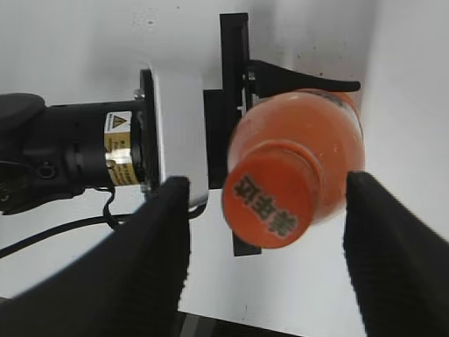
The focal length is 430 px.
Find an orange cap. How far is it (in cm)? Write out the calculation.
Pixel: (273, 187)
Opposite edges: (271, 144), (271, 247)
Apparent size = 247 - 144 = 103 px
True size ≈ 2.9 cm
Distance = focal length * true size / apparent size = 430 * 2.9 / 103 = 12.1 cm
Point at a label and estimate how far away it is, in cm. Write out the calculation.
Pixel: (117, 122)
Opposite edges: (116, 112), (123, 185)
Apparent size = sqrt((123 - 116)^2 + (185 - 112)^2) = 73 px
True size ≈ 4.3 cm
Distance = focal length * true size / apparent size = 430 * 4.3 / 73 = 25.3 cm
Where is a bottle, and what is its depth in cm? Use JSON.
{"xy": [297, 144], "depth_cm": 13.2}
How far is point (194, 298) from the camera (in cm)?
40.3
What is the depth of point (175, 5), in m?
0.369
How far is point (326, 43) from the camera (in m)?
0.351
